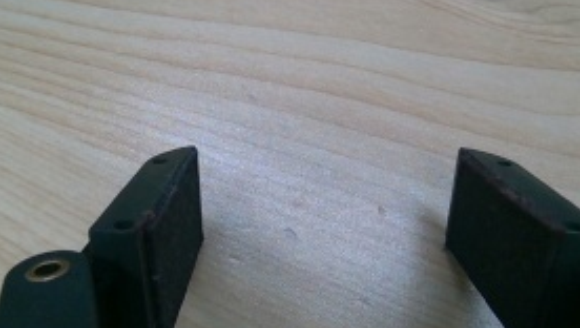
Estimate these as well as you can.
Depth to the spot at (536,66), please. 5.4 inches
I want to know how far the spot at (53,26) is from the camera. 5.7 inches
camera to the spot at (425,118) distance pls 5.1 inches
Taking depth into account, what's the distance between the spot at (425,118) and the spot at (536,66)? 1.6 inches
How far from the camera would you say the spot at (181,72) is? 5.4 inches
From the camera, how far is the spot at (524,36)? 5.6 inches
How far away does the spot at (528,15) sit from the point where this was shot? 5.8 inches
